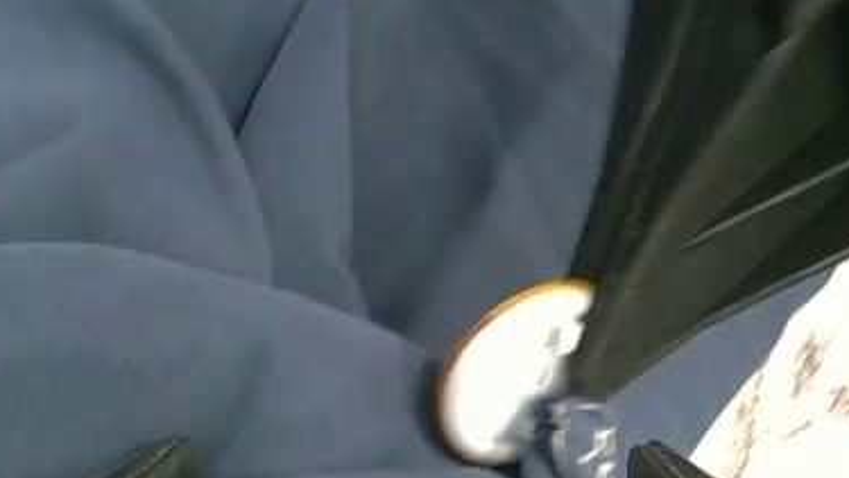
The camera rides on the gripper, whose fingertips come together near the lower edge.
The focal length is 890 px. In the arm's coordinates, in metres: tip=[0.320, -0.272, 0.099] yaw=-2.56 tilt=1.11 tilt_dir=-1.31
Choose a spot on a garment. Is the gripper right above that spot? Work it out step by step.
Garment: pixel (150, 118)
Going straight down, the gripper lands at: (377, 463)
Offset right in the picture: about -0.036 m
Offset up in the picture: about 0.067 m
Picture right, in the arm's axes = (cos(yaw), sin(yaw)) = (cos(-2.56), sin(-2.56)) = (-0.836, -0.549)
Picture up, in the arm's axes = (-sin(yaw), cos(yaw)) = (0.549, -0.836)
Move = offset right * picture right + offset up * picture up = -0.036 * (-0.836, -0.549) + 0.067 * (0.549, -0.836) = (0.067, -0.036) m
New position = tip + move = (0.320, -0.272) + (0.067, -0.036) = (0.387, -0.308) m
Distance to move = sqrt(0.067^2 + (-0.036)^2) = 0.076 m
Lined up (within 0.02 m)? 0.076 >= 0.02, so no
